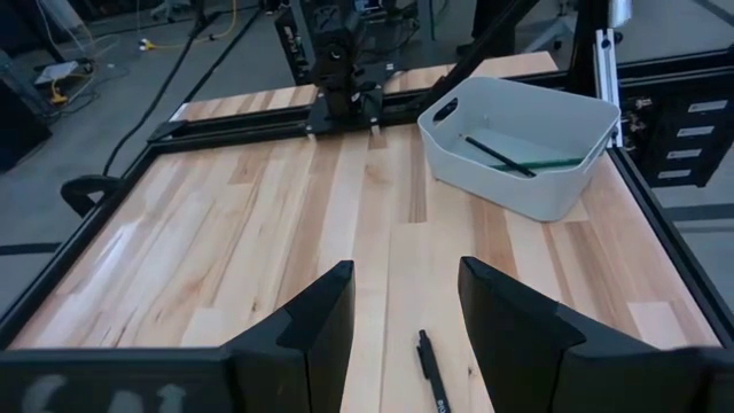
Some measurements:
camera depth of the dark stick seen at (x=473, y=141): 51.5 cm
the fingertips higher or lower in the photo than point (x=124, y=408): higher
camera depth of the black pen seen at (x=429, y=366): 32.4 cm
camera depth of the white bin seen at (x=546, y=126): 47.6 cm
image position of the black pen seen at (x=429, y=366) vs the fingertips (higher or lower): lower
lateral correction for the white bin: right 21.5 cm
